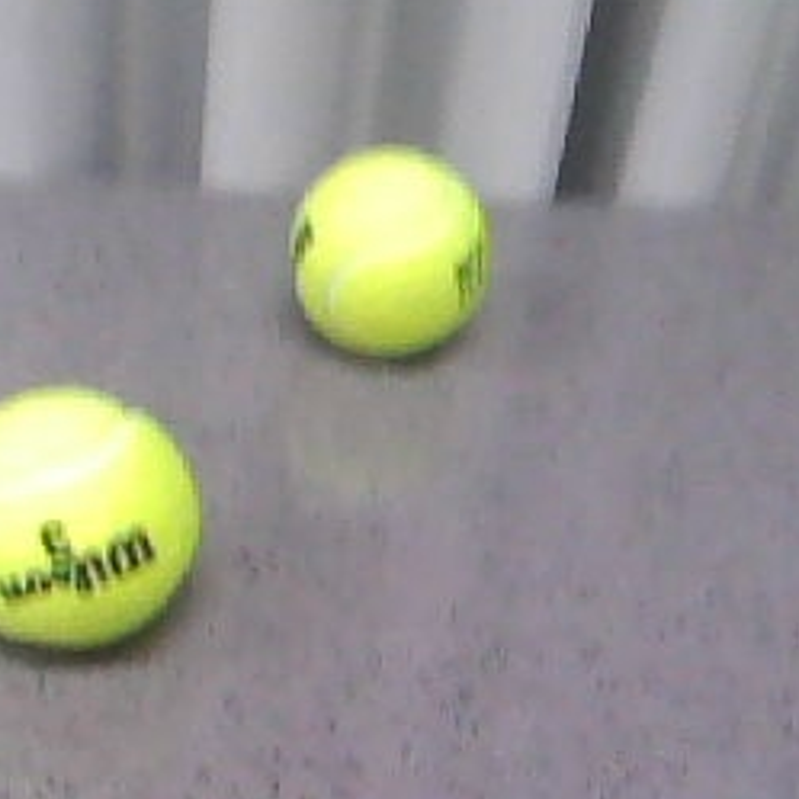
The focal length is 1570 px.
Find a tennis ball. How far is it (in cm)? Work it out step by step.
Position in the image: (65, 498)
Edges: (67, 389), (67, 646)
Size in the image = 646 - 389 = 257 px
True size ~ 6.5 cm
Distance = focal length * true size / size in the image = 1570 * 6.5 / 257 = 39.7 cm
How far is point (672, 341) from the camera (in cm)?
56.5
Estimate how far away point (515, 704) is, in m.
0.418
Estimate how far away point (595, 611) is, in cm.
44.8
